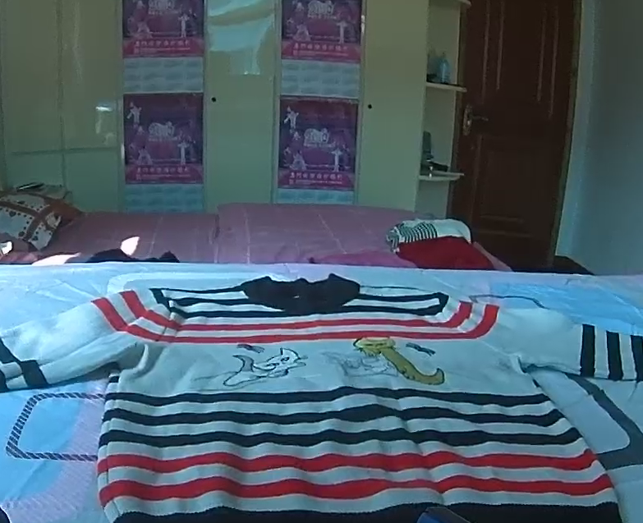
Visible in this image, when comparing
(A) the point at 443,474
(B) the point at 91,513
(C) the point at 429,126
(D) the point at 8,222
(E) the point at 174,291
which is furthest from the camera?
(C) the point at 429,126

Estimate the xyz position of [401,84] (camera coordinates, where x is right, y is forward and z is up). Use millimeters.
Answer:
(413, 2957, 878)

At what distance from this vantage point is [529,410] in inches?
18.69

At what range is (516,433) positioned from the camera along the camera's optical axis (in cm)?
43.5

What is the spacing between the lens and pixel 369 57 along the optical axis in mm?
2893

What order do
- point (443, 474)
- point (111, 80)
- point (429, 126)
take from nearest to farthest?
point (443, 474) < point (111, 80) < point (429, 126)

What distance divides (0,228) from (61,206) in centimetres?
28.8

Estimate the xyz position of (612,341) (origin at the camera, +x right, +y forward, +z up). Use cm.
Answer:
(32.5, 62.9, -7.5)

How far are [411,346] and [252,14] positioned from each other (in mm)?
2530

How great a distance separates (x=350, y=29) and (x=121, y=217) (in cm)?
142.3

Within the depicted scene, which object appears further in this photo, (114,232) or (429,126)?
(429,126)

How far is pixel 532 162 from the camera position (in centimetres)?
366.8

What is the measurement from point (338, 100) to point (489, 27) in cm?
119.7

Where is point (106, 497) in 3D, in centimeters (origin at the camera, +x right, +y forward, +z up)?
(-12.2, 32.1, -13.4)

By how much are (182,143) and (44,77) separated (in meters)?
0.741

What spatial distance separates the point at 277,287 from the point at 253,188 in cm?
233.5

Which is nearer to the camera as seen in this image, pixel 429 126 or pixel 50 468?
pixel 50 468

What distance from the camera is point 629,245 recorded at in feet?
10.565

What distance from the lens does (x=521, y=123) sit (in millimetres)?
3589

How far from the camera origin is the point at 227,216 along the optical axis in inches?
86.98

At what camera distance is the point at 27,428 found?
1.258ft

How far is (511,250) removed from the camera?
12.452 feet

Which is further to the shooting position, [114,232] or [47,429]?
[114,232]
